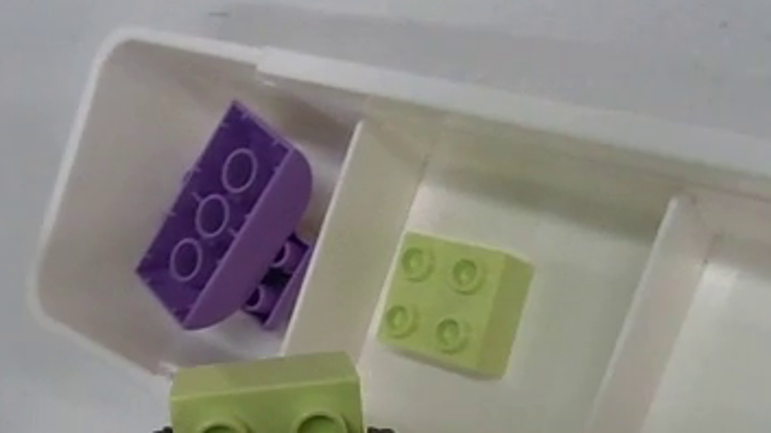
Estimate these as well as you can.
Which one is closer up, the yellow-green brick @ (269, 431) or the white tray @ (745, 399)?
The yellow-green brick, it seems.
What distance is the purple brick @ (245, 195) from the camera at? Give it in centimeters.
I'd estimate 25.2 cm.
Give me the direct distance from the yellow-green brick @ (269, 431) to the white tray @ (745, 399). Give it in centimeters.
Just about 12.3 cm.
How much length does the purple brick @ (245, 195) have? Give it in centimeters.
I'd say 6.3 cm.
